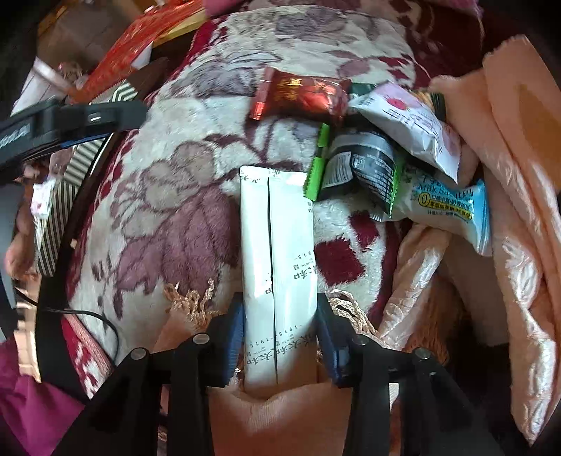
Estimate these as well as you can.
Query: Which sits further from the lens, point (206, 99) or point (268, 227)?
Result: point (206, 99)
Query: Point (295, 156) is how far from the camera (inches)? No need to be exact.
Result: Looks like 6 in.
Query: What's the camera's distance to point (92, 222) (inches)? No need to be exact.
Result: It's 8 in away.
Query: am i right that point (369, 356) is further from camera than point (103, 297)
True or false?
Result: false
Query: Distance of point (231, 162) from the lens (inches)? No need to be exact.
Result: 6 in, roughly.
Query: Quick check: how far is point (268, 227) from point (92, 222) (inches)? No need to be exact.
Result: Around 10 in, point to point.
